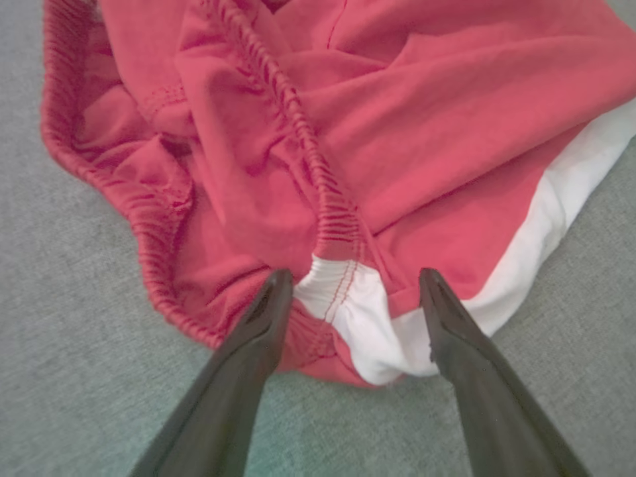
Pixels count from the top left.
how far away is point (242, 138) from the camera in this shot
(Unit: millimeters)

~113mm

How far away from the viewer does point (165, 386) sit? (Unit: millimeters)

~103mm

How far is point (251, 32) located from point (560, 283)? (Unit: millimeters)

~146mm

